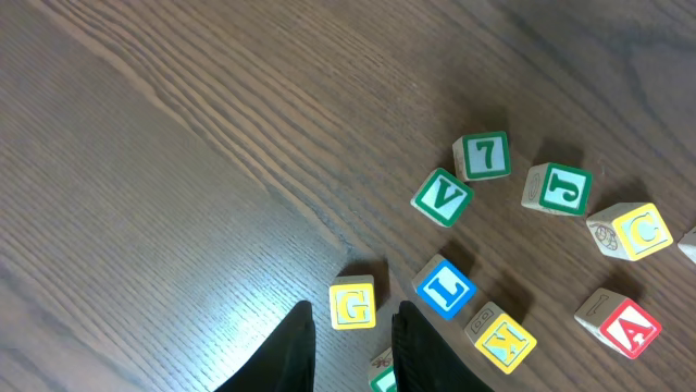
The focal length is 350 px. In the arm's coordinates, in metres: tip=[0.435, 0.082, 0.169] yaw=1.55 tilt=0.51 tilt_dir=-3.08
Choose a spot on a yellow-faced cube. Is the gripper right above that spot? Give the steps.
Yellow-faced cube: pixel (351, 292)
Spot straight below the gripper: (359, 252)
Gap right in the picture ≈ -0.004 m
Gap up in the picture ≈ -0.024 m
Picture right, in the arm's axes = (cos(yaw), sin(yaw)) = (cos(1.55), sin(1.55)) = (0.021, 1.000)
Picture up, in the arm's axes = (-sin(yaw), cos(yaw)) = (-1.000, 0.021)
Move = gap right × picture right + gap up × picture up = -0.004 × (0.021, 1.000) + (-0.024) × (-1.000, 0.021) = (0.024, -0.005) m
Goal = tip + move = (0.435, 0.082) + (0.024, -0.005) = (0.459, 0.077) m
Distance to move = √(0.024² + (-0.005)²) = 0.025 m
Lined up (within 0.02 m)? 0.025 ≥ 0.02, so no
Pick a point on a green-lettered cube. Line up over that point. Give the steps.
Green-lettered cube: pixel (440, 200)
Spot straight below the gripper: (359, 252)
Gap right in the picture ≈ 0.055 m
Gap up in the picture ≈ 0.038 m
Picture right, in the arm's axes = (cos(yaw), sin(yaw)) = (cos(1.55), sin(1.55)) = (0.021, 1.000)
Picture up, in the arm's axes = (-sin(yaw), cos(yaw)) = (-1.000, 0.021)
Move = gap right × picture right + gap up × picture up = 0.055 × (0.021, 1.000) + 0.038 × (-1.000, 0.021) = (-0.037, 0.056) m
Goal = tip + move = (0.435, 0.082) + (-0.037, 0.056) = (0.398, 0.138) m
Distance to move = √((-0.037)² + 0.056²) = 0.067 m
Already lined up (within 0.02 m)? 0.067 ≥ 0.02, so no
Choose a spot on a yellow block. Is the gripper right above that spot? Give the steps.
Yellow block: pixel (506, 343)
Spot straight below the gripper: (359, 252)
Gap right in the picture ≈ 0.098 m
Gap up in the picture ≈ -0.056 m
Picture right, in the arm's axes = (cos(yaw), sin(yaw)) = (cos(1.55), sin(1.55)) = (0.021, 1.000)
Picture up, in the arm's axes = (-sin(yaw), cos(yaw)) = (-1.000, 0.021)
Move = gap right × picture right + gap up × picture up = 0.098 × (0.021, 1.000) + (-0.056) × (-1.000, 0.021) = (0.058, 0.097) m
Goal = tip + move = (0.435, 0.082) + (0.058, 0.097) = (0.493, 0.179) m
Distance to move = √(0.058² + 0.097²) = 0.113 m
Lined up (within 0.02 m)? 0.113 ≥ 0.02, so no
